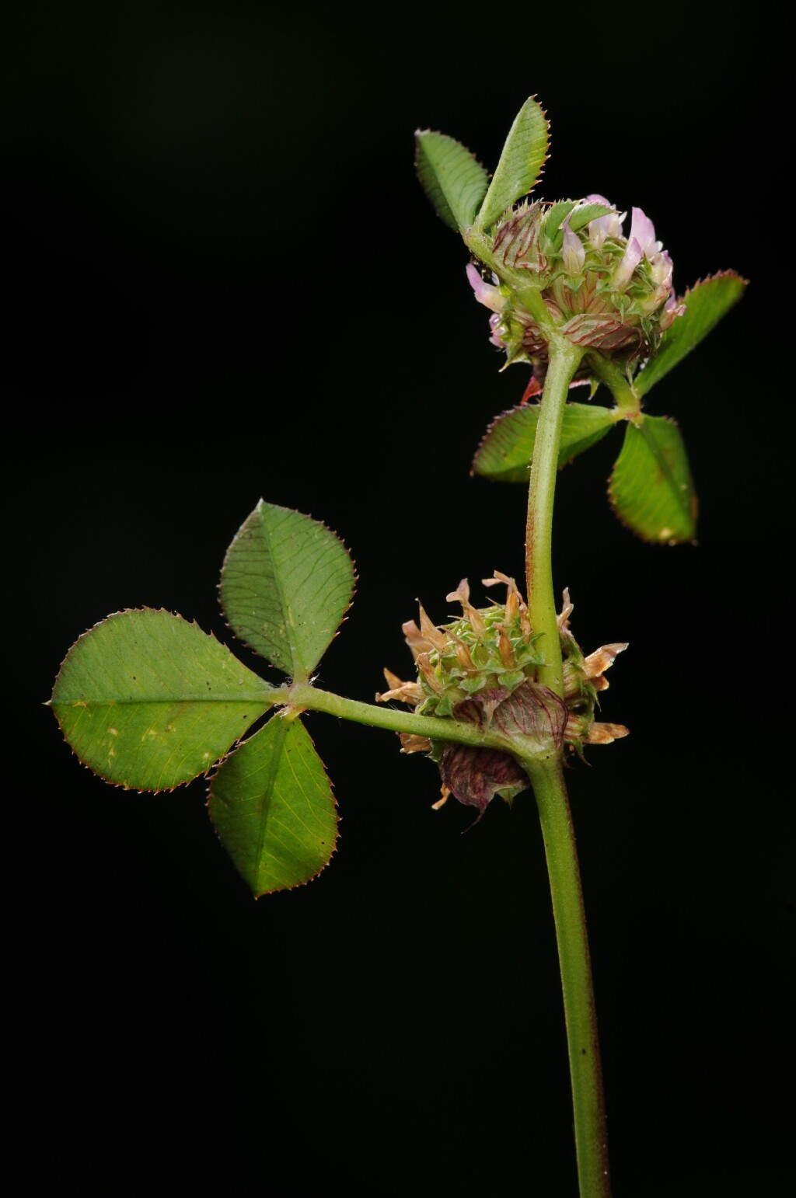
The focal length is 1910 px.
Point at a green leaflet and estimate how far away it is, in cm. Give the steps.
Location: (154, 700)
Opposite edges: (53, 695), (269, 705)
Span in the image = √((269 − 53)² + (705 − 695)²) = 216 px
True span ≈ 1.2 cm
Distance = focal length × true span / span in the image = 1910 × 1.2 / 216 = 10.6 cm
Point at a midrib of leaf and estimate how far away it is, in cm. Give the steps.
Location: (162, 701)
Opposite edges: (50, 703), (270, 691)
Span in the image = √((270 − 50)² + (703 − 691)²) = 220 px
True span ≈ 1.3 cm
Distance = focal length × true span / span in the image = 1910 × 1.3 / 220 = 11.3 cm
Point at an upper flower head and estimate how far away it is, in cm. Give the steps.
Location: (578, 280)
Opposite edges: (468, 271), (672, 287)
Span in the image = √((672 − 468)² + (287 − 271)²) = 205 px
True span ≈ 1.2 cm
Distance = focal length × true span / span in the image = 1910 × 1.2 / 205 = 11.2 cm
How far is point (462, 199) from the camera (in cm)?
11.2
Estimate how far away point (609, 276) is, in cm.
11.0
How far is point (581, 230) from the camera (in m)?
0.109
